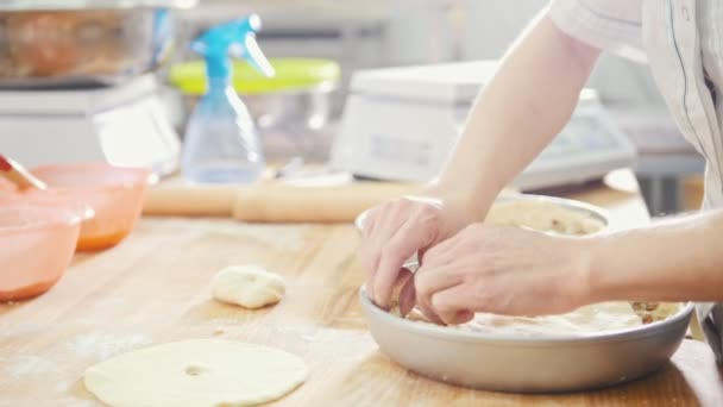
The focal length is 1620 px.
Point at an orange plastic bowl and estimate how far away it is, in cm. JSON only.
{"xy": [101, 198], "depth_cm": 181.0}
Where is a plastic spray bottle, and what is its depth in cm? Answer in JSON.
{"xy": [225, 110], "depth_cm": 208.7}
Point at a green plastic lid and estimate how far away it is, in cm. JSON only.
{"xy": [257, 80], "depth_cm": 234.9}
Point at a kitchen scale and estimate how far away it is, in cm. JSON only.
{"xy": [437, 118], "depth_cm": 204.2}
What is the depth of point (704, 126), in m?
1.451
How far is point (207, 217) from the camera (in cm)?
199.9
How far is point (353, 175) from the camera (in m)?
2.156
